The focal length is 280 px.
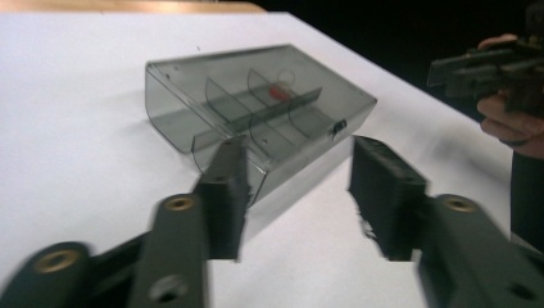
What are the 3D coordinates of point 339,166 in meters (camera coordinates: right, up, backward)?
(0.064, -0.011, -0.266)

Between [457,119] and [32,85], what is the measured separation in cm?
55.1

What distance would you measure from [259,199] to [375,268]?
0.094 meters

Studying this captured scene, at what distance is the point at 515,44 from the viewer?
0.918 feet

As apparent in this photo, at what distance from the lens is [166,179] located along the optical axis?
0.192 meters

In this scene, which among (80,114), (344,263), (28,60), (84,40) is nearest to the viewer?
(344,263)

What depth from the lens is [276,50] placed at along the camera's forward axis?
0.311 metres

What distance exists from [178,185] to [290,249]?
0.087 m

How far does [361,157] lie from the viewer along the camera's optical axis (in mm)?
86

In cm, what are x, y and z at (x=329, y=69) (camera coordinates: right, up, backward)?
(6.3, 9.3, -30.9)

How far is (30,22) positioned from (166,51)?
0.421 ft

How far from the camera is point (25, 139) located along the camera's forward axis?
179mm

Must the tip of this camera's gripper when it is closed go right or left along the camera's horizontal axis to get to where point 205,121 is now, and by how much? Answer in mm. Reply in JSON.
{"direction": "left", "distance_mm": 53}

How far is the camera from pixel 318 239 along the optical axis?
7.72 inches

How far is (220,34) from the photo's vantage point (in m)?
0.412

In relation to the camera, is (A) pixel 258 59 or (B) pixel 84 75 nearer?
(B) pixel 84 75

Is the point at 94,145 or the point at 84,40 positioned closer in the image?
the point at 94,145

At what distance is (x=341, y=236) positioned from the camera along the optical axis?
8.06 inches

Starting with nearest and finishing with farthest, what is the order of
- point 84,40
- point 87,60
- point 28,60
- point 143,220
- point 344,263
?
point 143,220, point 344,263, point 28,60, point 87,60, point 84,40

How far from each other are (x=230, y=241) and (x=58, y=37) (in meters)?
0.315

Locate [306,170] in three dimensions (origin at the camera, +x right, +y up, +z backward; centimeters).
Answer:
(3.0, -1.4, -24.6)

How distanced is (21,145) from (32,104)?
0.045 m

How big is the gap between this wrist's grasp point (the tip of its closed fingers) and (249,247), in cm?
8.8

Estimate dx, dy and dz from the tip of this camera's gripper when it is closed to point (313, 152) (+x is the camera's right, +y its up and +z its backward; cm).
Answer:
(2.2, 0.4, -10.3)

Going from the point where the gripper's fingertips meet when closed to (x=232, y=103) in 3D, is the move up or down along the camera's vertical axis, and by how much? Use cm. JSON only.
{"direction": "up", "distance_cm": 5.3}

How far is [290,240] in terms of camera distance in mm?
188

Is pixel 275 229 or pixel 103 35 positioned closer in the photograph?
pixel 275 229
